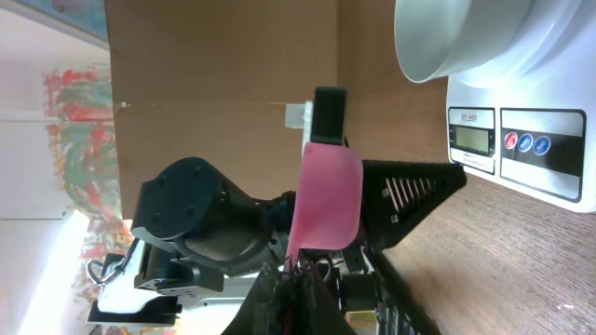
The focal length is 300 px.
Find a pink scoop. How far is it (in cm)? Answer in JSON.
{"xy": [326, 221], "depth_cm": 10.8}
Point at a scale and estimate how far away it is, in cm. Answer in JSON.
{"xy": [522, 105], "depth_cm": 21.0}
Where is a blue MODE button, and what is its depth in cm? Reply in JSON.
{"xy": [543, 142], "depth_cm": 19.8}
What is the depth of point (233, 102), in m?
0.996
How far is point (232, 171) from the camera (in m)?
1.026
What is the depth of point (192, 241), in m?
0.183
